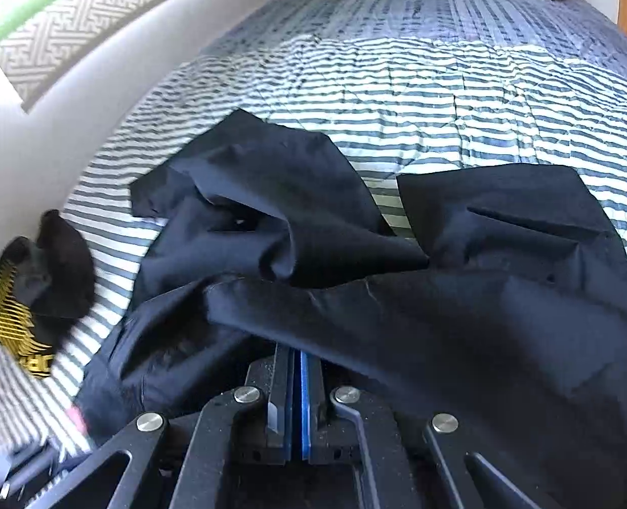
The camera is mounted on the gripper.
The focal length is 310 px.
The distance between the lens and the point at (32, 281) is 275 mm.
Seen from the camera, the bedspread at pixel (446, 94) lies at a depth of 340 mm.
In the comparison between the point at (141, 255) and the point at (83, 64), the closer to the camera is the point at (141, 255).
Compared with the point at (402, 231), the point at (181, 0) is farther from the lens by 406 mm.
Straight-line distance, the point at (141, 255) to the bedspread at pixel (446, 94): 428 mm.
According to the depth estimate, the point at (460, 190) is 253 mm from the camera.
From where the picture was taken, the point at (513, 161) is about 261 mm away.
